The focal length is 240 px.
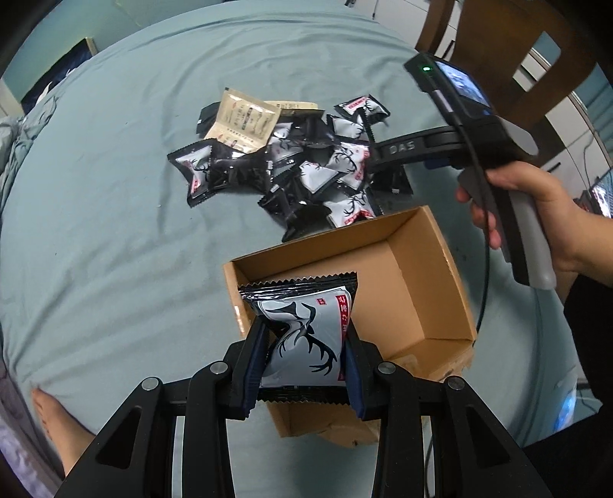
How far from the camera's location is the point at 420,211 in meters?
0.20

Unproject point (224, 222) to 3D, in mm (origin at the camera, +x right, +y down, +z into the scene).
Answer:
(-89, -44, 249)

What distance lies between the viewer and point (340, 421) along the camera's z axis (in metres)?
0.15

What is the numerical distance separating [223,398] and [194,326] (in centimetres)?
17.9

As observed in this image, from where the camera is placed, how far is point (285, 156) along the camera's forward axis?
10.30 inches

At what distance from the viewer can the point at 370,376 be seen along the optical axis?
0.243 ft

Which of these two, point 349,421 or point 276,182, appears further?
point 276,182

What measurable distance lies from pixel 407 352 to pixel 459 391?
0.620 feet

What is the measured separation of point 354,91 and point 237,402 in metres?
0.43

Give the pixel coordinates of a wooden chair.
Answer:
[510, 58]

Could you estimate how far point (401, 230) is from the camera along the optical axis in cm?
23.3

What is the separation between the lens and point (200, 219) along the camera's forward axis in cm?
24.7

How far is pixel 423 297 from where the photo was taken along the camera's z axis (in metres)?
0.23

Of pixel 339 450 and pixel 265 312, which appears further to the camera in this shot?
pixel 339 450

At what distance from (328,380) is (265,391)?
3.0 cm

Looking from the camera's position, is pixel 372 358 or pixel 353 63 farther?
pixel 353 63

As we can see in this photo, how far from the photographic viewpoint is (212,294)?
23.1 cm

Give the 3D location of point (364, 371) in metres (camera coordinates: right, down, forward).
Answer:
(0.021, 0.039, 0.076)
